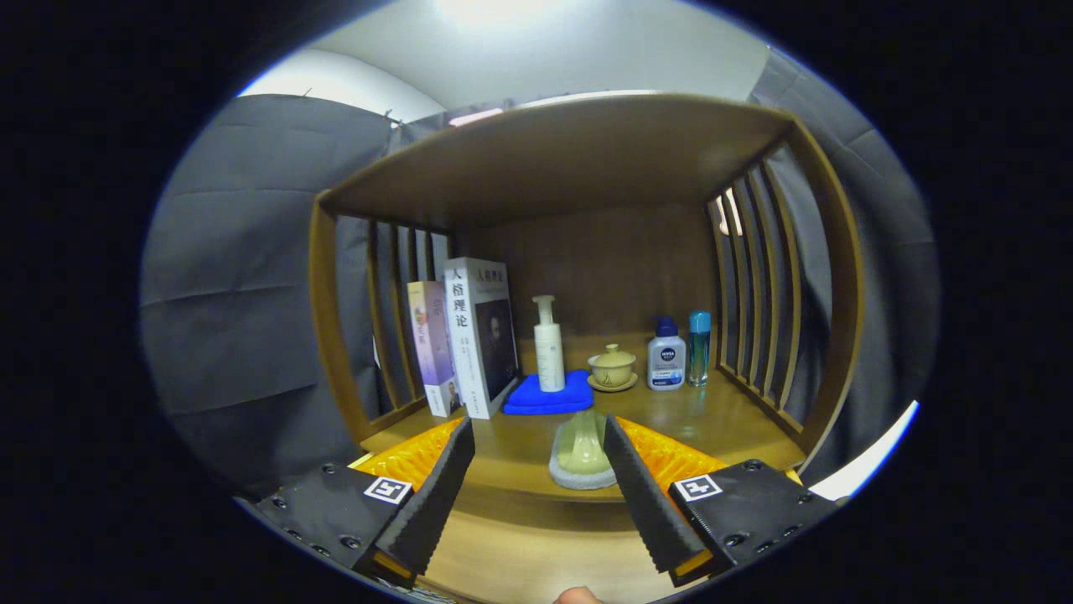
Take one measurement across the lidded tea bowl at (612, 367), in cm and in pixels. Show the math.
True size ≈ 7.1 cm
Opposite edges: (590, 368), (633, 368)
Size in pixels = 633 − 590 = 43 px
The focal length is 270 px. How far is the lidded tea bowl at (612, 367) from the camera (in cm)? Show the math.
Depth = focal length × true size ÷ size in pixels = 270 × 7.1 ÷ 43 = 44.6 cm
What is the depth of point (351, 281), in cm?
76.1
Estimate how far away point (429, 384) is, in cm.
38.1
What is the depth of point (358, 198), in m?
0.270
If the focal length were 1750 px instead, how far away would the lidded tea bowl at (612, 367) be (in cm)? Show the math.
Depth = focal length × true size ÷ size in pixels = 1750 × 7.1 ÷ 43 = 289.0 cm
